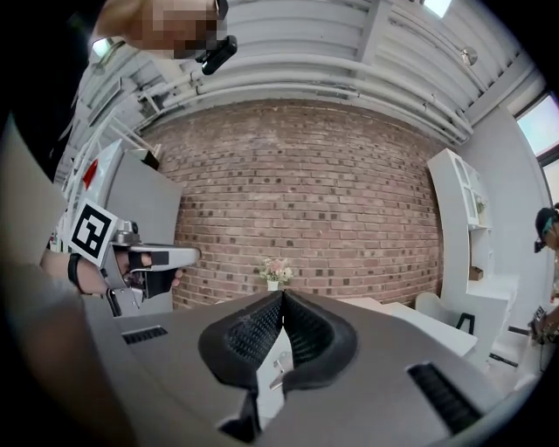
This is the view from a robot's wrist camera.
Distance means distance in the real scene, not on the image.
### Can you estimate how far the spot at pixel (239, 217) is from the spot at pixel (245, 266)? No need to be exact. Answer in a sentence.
Measured in 3D, the distance from the spot at pixel (245, 266) to the spot at pixel (239, 217) is 13 in.

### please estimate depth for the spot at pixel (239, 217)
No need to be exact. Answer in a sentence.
The spot at pixel (239, 217) lies at roughly 34 in from the camera.

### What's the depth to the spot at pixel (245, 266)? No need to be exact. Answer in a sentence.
Looking through the camera, the spot at pixel (245, 266) is about 32 in away.

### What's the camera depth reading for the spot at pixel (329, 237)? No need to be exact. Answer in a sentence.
In this image, the depth of the spot at pixel (329, 237) is roughly 32 in.

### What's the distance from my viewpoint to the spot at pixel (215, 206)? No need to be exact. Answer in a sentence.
Looking through the camera, the spot at pixel (215, 206) is about 35 in away.

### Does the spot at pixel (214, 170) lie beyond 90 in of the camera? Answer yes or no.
no

